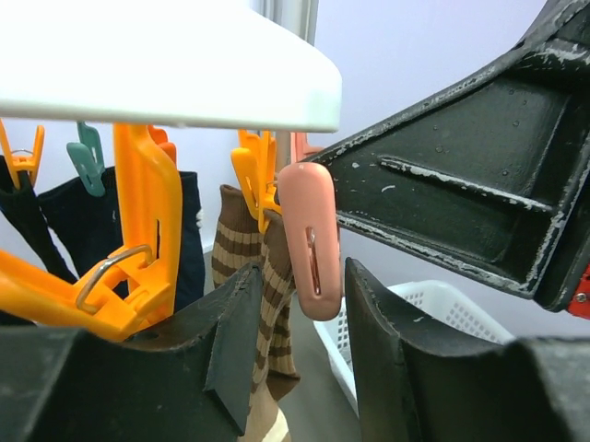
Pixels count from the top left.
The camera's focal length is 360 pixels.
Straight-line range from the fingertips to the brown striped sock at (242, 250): 3.0 inches.
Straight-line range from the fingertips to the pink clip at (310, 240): 1.5 inches.
